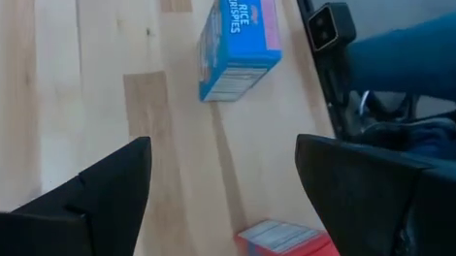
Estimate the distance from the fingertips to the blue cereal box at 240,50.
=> Estimated at 142 millimetres.
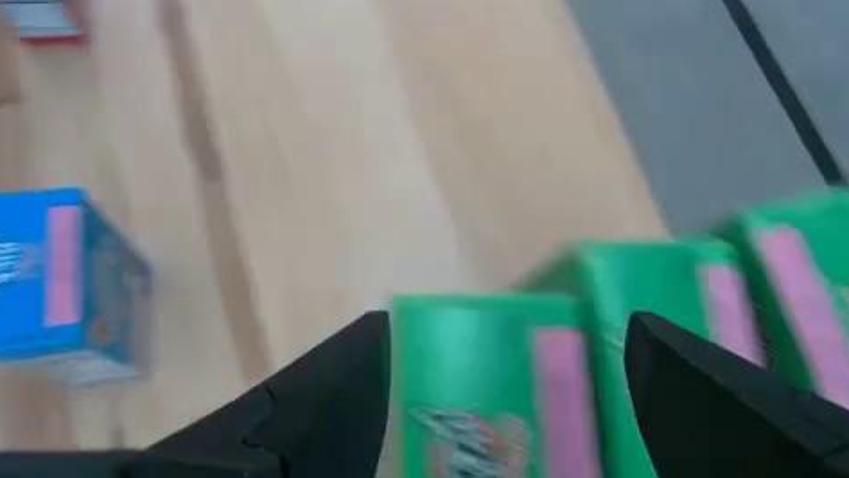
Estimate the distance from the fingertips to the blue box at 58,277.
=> Estimated at 228 millimetres.
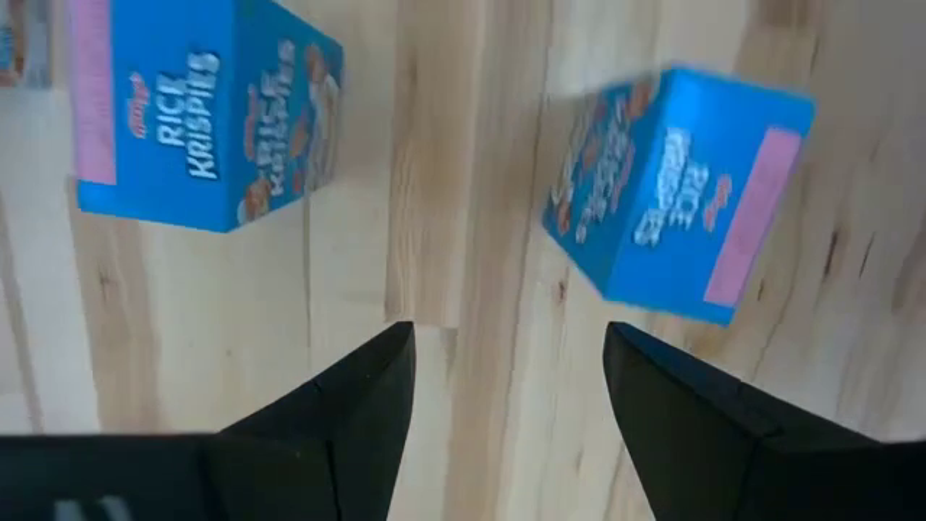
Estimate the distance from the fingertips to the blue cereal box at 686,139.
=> Estimated at 78 millimetres.
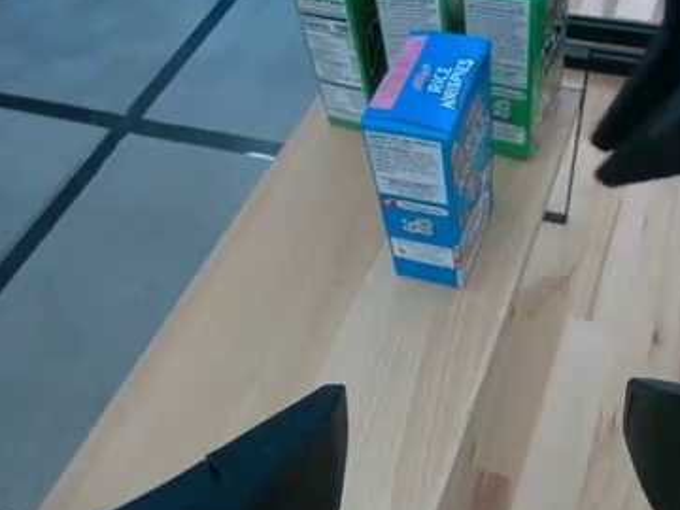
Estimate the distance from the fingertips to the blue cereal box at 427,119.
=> Estimated at 193 millimetres.
